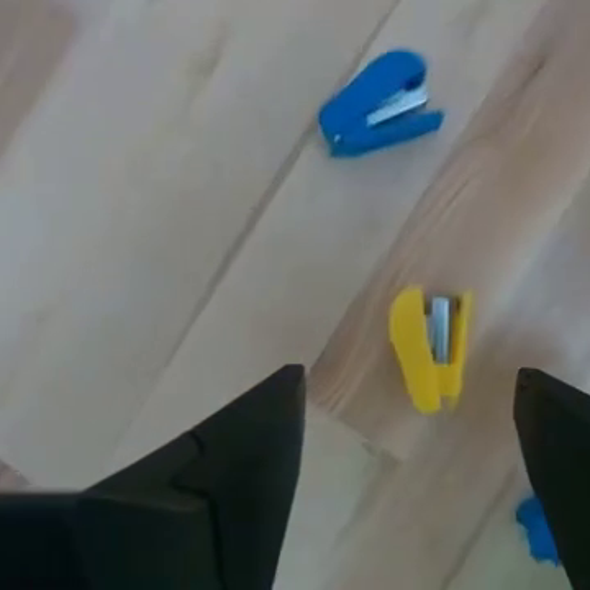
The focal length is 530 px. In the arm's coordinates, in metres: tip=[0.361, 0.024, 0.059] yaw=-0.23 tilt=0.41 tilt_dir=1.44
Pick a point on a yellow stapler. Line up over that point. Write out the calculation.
Yellow stapler: pixel (428, 322)
Spot straight below the gripper: (402, 365)
Gap right in the picture ≈ 0.008 m
Gap up in the picture ≈ 0.013 m
Picture right, in the arm's axes = (cos(yaw), sin(yaw)) = (cos(-0.23), sin(-0.23)) = (0.974, -0.228)
Picture up, in the arm's axes = (-sin(yaw), cos(yaw)) = (0.228, 0.974)
Move = gap right · picture right + gap up · picture up = 0.008 · (0.974, -0.228) + 0.013 · (0.228, 0.974) = (0.011, 0.011) m
Goal = tip + move = (0.361, 0.024) + (0.011, 0.011) = (0.372, 0.035) m
Length of the move = √(0.011² + 0.011²) = 0.016 m
Lined up to begin with (within 0.02 m)? 0.016 < 0.02, so yes
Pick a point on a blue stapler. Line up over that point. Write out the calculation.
Blue stapler: pixel (372, 117)
Spot straight below the gripper: (402, 365)
Gap right in the picture ≈ -0.010 m
Gap up in the picture ≈ 0.080 m
Picture right, in the arm's axes = (cos(yaw), sin(yaw)) = (cos(-0.23), sin(-0.23)) = (0.974, -0.228)
Picture up, in the arm's axes = (-sin(yaw), cos(yaw)) = (0.228, 0.974)
Move = gap right · picture right + gap up · picture up = -0.010 · (0.974, -0.228) + 0.080 · (0.228, 0.974) = (0.009, 0.080) m
Goal = tip + move = (0.361, 0.024) + (0.009, 0.080) = (0.370, 0.104) m
Length of the move = √(0.009² + 0.080²) = 0.081 m
Lined up to begin with (within 0.02 m)? 0.081 ≥ 0.02, so no
